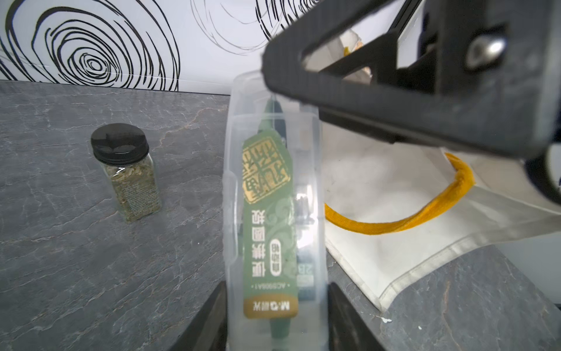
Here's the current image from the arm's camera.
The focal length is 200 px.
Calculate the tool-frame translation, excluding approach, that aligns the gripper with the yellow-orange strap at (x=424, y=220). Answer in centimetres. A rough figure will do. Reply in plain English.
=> The in-plane displacement from the gripper axis to the yellow-orange strap at (x=424, y=220) amounts to 14 cm to the right and 3 cm down.
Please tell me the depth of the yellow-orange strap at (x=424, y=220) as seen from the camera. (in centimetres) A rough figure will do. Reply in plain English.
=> 19 cm, roughly.
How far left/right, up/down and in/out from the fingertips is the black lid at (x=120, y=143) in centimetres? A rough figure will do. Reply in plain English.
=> I'd say 14 cm to the left, 3 cm up and 11 cm forward.
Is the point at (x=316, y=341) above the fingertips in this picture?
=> Nope.
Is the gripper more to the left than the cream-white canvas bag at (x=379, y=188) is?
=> Yep
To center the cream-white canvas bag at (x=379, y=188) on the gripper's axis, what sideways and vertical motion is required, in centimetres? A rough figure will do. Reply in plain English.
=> The alignment correction needed for the cream-white canvas bag at (x=379, y=188) in the tool frame is 14 cm to the right and 5 cm down.
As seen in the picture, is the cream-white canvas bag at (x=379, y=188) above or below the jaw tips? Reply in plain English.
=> In the picture, the cream-white canvas bag at (x=379, y=188) is above the jaw tips.
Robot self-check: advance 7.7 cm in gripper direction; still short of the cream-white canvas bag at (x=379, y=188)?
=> Yep
